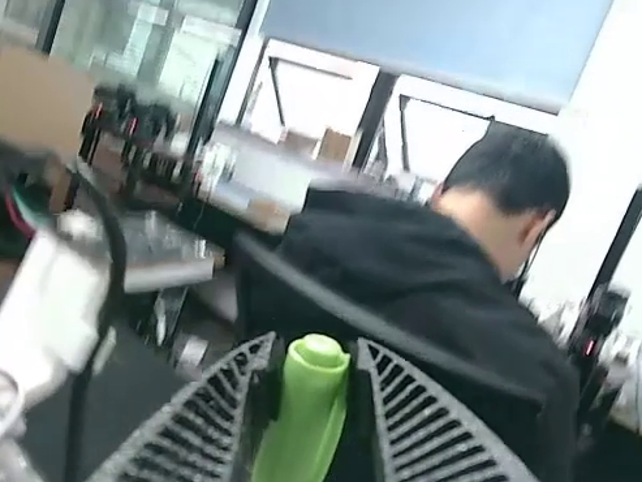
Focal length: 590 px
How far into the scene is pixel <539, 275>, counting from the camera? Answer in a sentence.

Pixel <539, 275> sits 198.3cm from the camera.

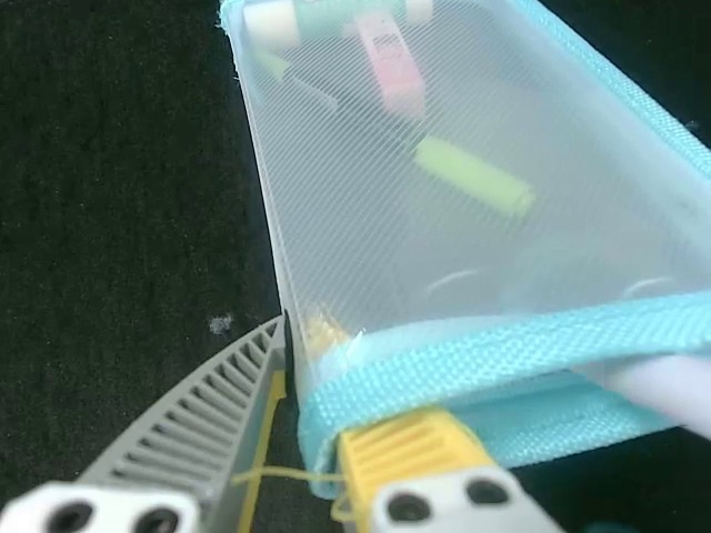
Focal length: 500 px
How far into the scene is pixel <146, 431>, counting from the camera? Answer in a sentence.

Pixel <146, 431> sits 8.9cm from the camera.

